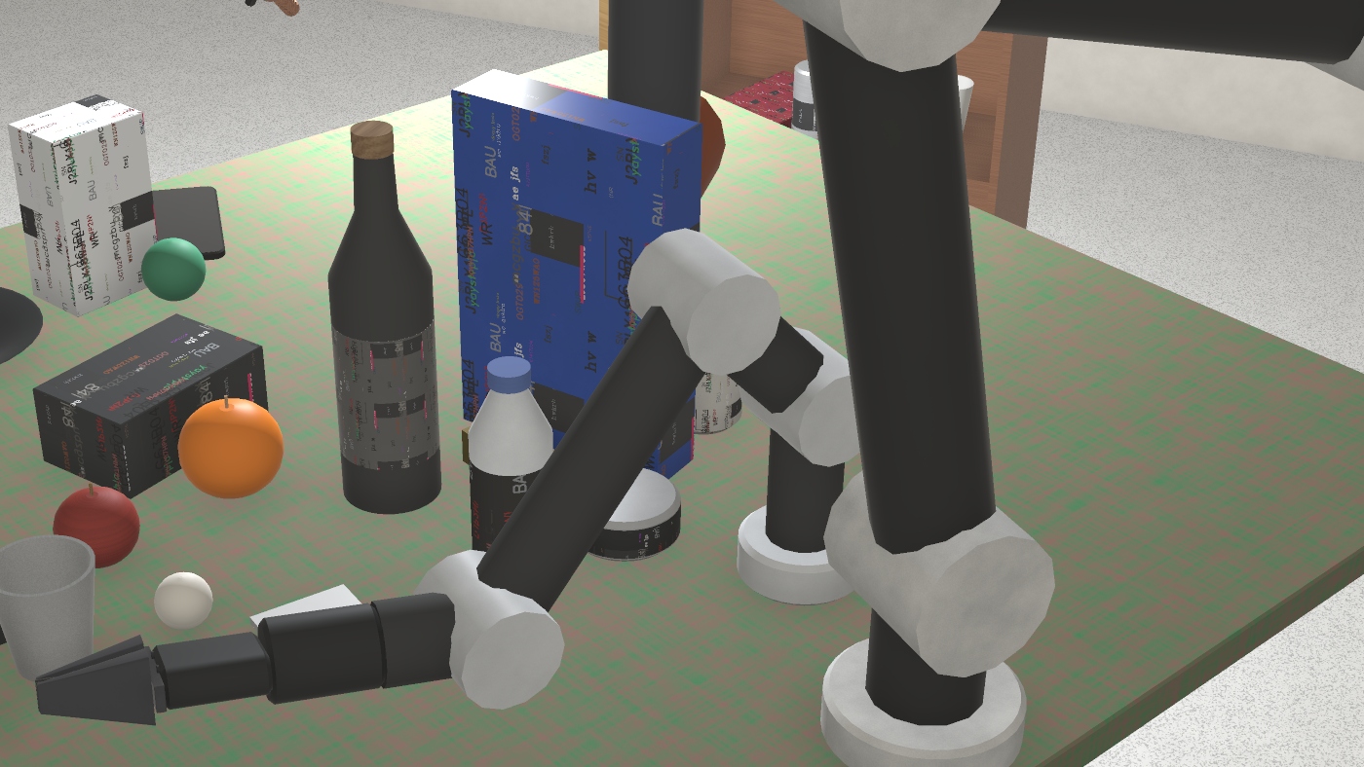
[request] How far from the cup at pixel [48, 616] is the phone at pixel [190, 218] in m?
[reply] Around 0.72m
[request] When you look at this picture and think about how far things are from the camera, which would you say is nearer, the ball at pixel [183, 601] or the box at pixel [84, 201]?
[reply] The ball
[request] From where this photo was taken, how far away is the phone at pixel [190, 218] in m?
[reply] Around 2.01m
